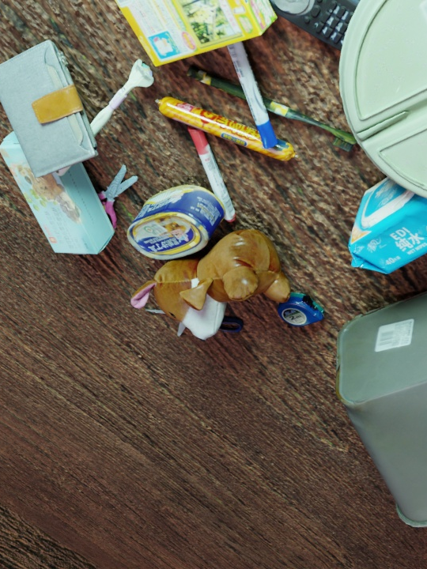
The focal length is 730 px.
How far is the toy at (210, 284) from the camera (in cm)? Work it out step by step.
Edges: (133, 306), (272, 242)
Real size ≈ 19.6 cm
Size in the image = √((272 - 133)² + (306 - 242)²) = 153 px
Depth = focal length × real size / size in the image = 730 × 19.6 / 153 = 93.5 cm
